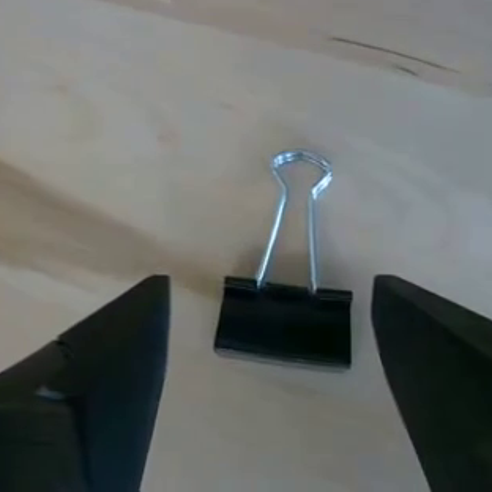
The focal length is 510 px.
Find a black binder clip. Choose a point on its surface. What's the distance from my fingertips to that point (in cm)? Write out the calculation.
Where the fingertips would meet: pixel (282, 301), depth ≈ 11.0 cm
Black binder clip: pixel (283, 317), depth ≈ 13.1 cm
Ahead = object depth − fingertip depth = 13.1 − 11.0 = 2.1 cm
Right of the fingertips ≈ 0.2 cm
Down from the fingertips ≈ 0.8 cm
Straight-line distance = √(ahead² + right² + down²) = √(2.1² + 0.2² + 0.8²) = 2.3 cm
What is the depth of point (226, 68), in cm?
14.7
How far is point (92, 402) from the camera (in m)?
0.06
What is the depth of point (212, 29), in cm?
14.9
